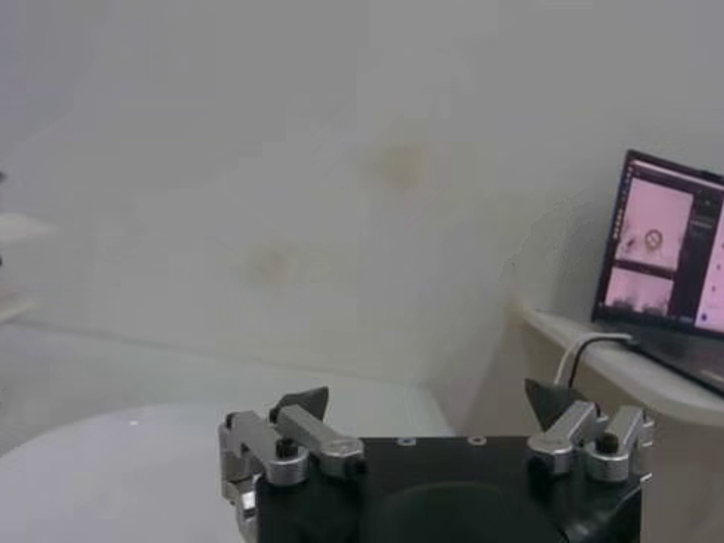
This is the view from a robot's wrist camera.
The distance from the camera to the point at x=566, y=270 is 75.7 cm.
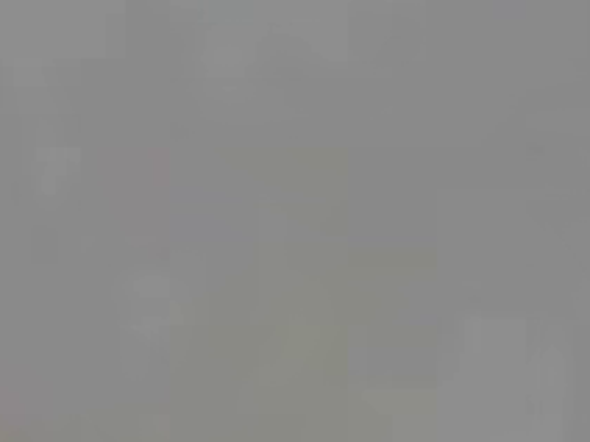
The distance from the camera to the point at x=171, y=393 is 71.7 cm.
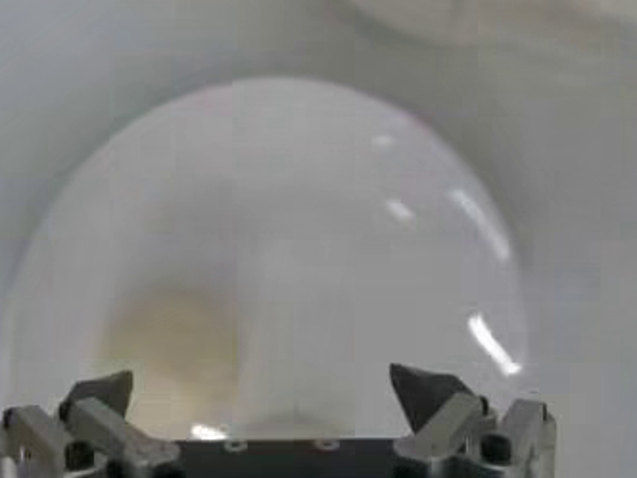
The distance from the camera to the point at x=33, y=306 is 32.9 cm.
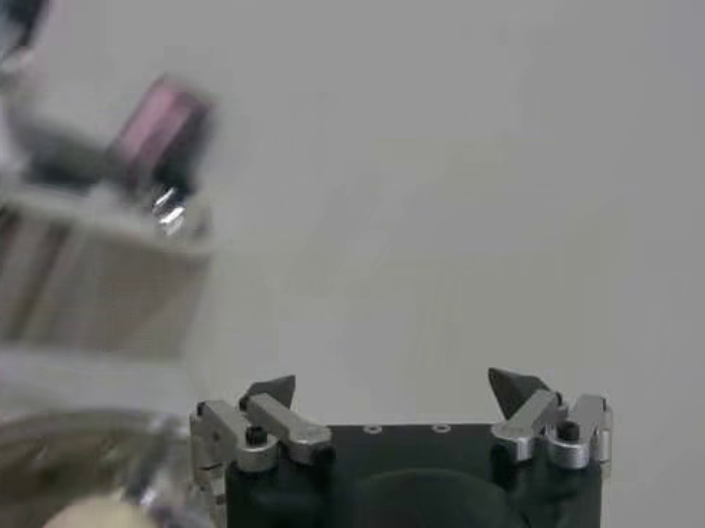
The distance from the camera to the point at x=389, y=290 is 64.3 cm.
